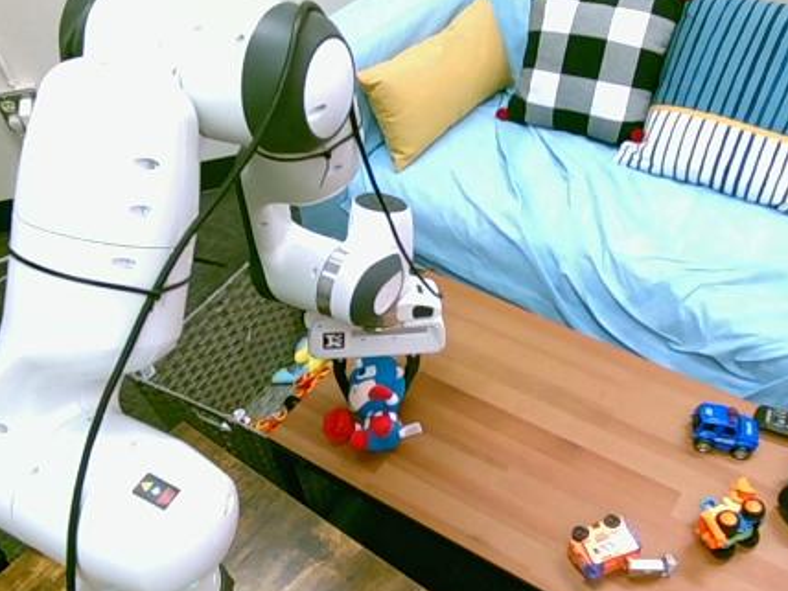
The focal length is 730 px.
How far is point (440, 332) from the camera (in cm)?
107.2
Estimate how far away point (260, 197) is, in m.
0.749
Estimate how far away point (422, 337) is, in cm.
107.8
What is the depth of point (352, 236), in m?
0.895
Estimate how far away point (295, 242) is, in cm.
89.5
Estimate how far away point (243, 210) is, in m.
0.807
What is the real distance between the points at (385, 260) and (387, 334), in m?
0.186
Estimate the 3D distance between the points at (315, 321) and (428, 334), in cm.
16.5
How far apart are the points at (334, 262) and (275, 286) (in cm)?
8.4
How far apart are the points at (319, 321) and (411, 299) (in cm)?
13.4
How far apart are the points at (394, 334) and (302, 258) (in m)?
0.222
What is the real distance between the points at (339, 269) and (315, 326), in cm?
17.8
